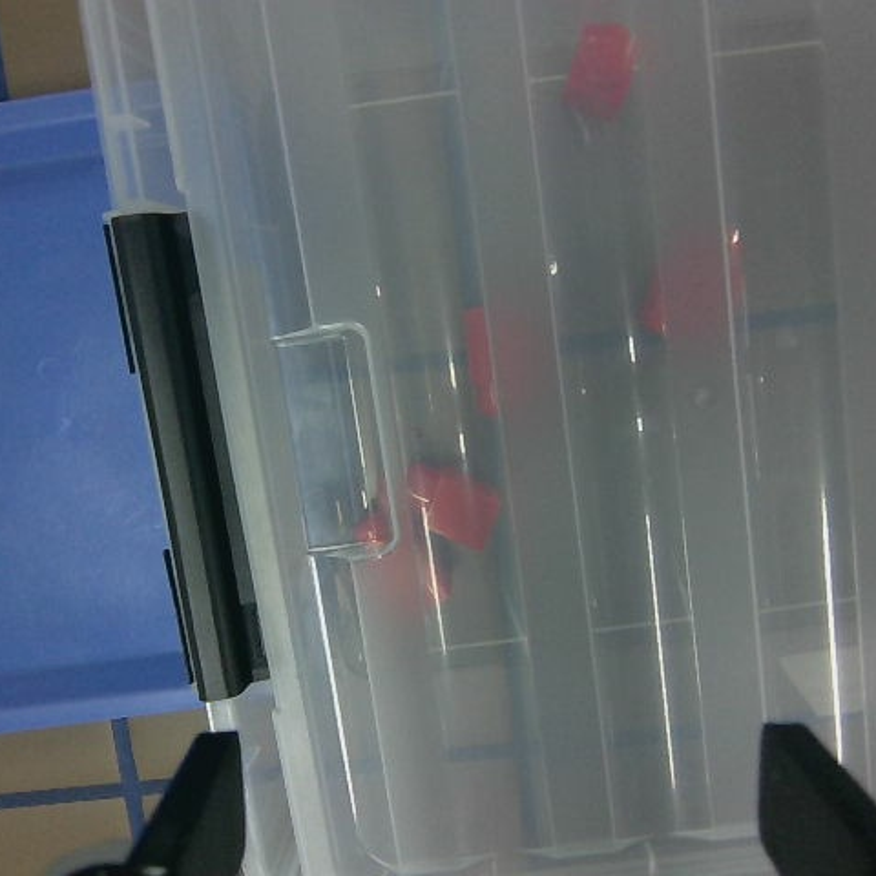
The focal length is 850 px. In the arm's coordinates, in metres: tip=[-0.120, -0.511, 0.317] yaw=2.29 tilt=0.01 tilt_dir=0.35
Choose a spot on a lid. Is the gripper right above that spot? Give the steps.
Lid: at (6, 594)
Going straight down, the gripper lands at: (458, 478)
Gap right in the image ≈ -0.257 m
Gap up in the image ≈ -0.062 m
Image right, in the arm's axes = (cos(yaw), sin(yaw)) = (cos(2.29), sin(2.29)) = (-0.659, 0.752)
Image up, in the arm's axes = (-sin(yaw), cos(yaw)) = (-0.752, -0.659)
Move = gap right · image right + gap up · image up = -0.257 · (-0.659, 0.752) + (-0.062) · (-0.752, -0.659) = (0.216, -0.152) m
Goal = tip + move = (-0.120, -0.511) + (0.216, -0.152) = (0.096, -0.663) m
Length of the move = √(0.216² + (-0.152)²) = 0.264 m
Lined up (within 0.02 m)? 0.264 ≥ 0.02, so no
